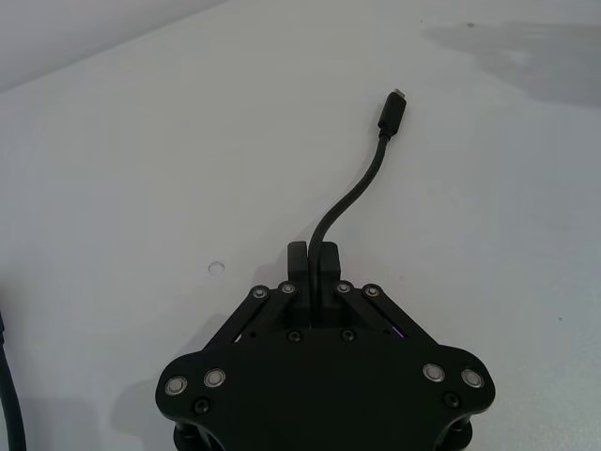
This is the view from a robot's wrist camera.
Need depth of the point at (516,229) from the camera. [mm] Somewhere near 183mm.
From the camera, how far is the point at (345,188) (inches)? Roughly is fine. Maybe 8in.
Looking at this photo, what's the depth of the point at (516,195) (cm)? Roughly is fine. Roughly 19cm.
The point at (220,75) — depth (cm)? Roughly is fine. It's roughly 28cm from the lens.
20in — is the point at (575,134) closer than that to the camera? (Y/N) Y
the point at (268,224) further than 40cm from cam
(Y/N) N
